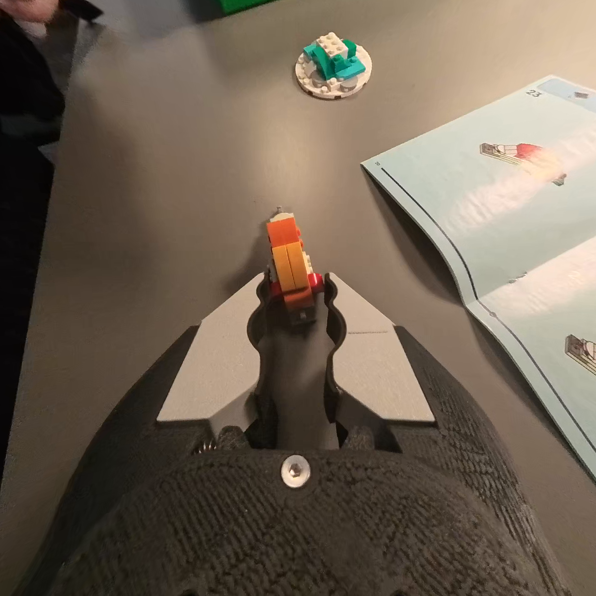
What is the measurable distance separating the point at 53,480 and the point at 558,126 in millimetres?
386

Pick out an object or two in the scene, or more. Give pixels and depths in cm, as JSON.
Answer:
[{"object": "open instruction booklet", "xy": [516, 225], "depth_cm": 15.4}, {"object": "grey table", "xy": [161, 193], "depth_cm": 18.9}]

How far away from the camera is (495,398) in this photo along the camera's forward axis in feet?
0.455

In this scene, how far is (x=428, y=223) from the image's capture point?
0.514ft

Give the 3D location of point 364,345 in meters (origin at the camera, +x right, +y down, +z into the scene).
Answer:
(0.023, 0.016, 0.086)

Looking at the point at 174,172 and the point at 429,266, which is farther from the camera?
the point at 174,172

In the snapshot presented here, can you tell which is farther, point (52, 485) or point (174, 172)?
point (174, 172)

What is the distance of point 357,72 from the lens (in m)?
0.201

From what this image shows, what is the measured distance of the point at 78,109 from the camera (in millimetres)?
218

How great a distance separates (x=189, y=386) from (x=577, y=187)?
244 millimetres

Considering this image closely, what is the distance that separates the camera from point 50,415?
0.484ft

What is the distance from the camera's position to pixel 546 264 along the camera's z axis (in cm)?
15.7

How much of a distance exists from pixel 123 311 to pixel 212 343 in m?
0.115

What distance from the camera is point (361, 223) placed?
6.84 inches

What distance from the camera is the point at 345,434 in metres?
0.137

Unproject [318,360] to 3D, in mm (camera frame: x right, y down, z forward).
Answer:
(12, 38, 149)

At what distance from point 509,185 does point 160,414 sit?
0.222 meters

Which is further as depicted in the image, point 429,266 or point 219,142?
point 219,142
